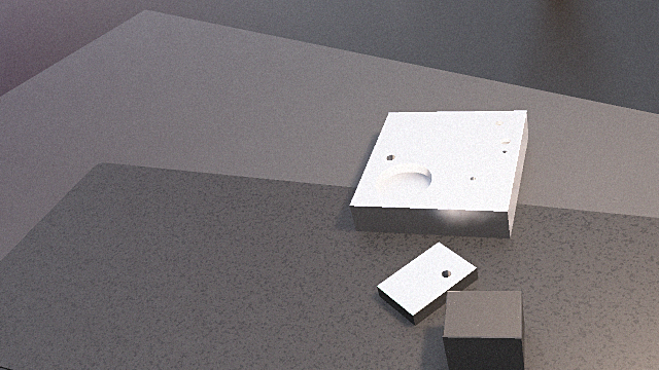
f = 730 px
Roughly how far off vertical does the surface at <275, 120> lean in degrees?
90 deg
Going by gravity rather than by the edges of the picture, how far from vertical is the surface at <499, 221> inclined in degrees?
0 deg
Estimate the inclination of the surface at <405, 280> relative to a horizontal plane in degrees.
0 deg
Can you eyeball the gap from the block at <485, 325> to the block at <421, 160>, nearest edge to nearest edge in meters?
0.092 m
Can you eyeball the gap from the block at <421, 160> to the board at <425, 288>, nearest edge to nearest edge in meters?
0.021 m
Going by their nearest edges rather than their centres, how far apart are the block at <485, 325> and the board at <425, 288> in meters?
0.020 m
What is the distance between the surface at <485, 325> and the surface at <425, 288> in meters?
0.080 m
